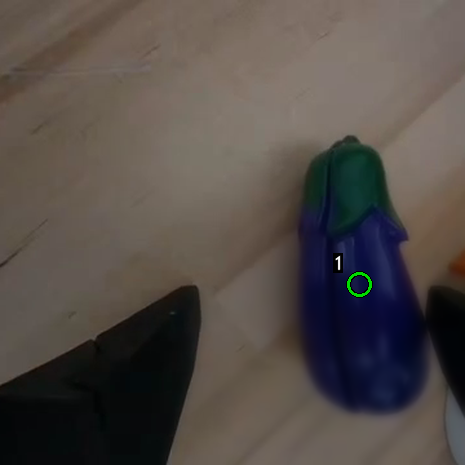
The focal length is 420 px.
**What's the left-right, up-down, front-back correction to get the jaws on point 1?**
Right by 0.8 cm / up by 1.3 cm / back by 1.2 cm.

